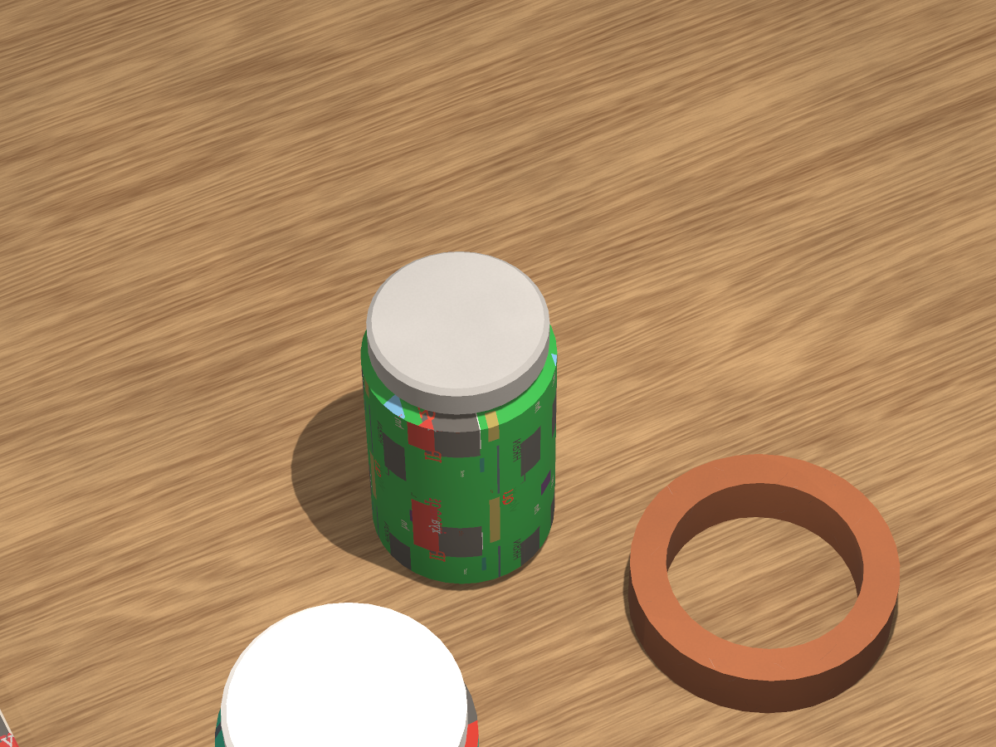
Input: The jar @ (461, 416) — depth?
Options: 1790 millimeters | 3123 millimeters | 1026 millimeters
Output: 1026 millimeters
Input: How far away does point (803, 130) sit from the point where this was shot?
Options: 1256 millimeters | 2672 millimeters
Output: 1256 millimeters
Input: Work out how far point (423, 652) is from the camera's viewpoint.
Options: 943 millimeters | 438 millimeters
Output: 943 millimeters
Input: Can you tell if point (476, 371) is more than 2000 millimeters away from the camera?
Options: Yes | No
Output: No
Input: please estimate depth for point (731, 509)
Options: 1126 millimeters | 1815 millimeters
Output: 1126 millimeters
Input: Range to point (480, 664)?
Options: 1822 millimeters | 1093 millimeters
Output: 1093 millimeters
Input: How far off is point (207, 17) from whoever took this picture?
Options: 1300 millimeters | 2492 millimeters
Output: 1300 millimeters
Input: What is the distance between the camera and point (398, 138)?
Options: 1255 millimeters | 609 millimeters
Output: 1255 millimeters
